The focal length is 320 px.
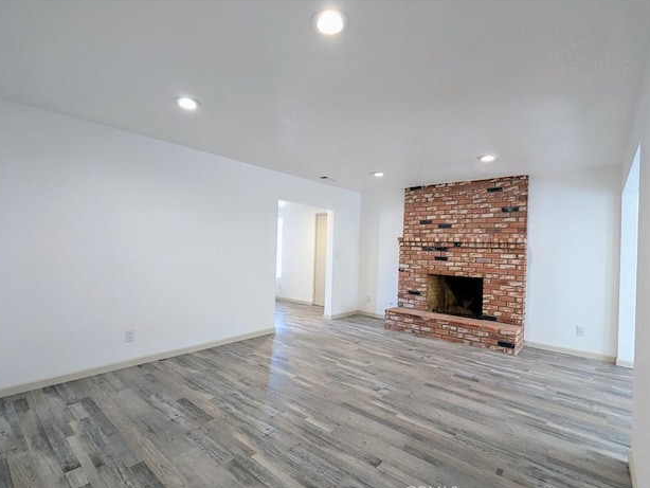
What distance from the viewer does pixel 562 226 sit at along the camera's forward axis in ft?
14.4

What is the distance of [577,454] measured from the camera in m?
2.11

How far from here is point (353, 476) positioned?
1838mm

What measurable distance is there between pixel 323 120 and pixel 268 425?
97.0 inches

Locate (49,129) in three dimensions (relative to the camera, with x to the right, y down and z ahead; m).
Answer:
(-2.43, -1.01, 2.86)

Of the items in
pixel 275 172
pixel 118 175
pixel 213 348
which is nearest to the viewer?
pixel 118 175

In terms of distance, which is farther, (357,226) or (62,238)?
(357,226)

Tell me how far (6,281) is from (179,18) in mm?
2572

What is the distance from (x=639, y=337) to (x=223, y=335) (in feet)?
13.0

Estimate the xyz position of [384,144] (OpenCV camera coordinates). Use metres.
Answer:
(0.62, -1.04, 3.40)

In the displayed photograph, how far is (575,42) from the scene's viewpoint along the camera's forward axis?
5.59 feet

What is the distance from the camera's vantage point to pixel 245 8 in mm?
1550

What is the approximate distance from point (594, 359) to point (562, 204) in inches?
78.9

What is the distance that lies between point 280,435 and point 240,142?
2792mm

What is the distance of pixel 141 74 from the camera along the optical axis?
2183 mm

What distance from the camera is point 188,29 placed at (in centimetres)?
171

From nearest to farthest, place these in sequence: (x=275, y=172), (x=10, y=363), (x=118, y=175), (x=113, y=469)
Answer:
(x=113, y=469) < (x=10, y=363) < (x=118, y=175) < (x=275, y=172)

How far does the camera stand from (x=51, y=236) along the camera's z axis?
287cm

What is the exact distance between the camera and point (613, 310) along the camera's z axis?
3995mm

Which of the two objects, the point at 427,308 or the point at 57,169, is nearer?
the point at 57,169

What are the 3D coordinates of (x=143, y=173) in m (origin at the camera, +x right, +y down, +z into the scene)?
(-1.94, -0.76, 3.46)

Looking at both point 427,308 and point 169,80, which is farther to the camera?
point 427,308

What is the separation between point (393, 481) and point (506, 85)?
2534 mm
